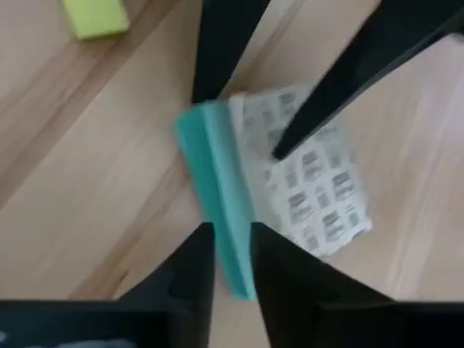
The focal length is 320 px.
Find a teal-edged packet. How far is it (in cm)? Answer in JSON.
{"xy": [204, 129], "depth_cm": 12.3}
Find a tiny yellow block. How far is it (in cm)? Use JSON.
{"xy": [98, 18], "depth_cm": 11.7}
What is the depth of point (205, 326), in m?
0.073
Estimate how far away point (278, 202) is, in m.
0.138
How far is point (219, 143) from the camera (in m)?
0.125
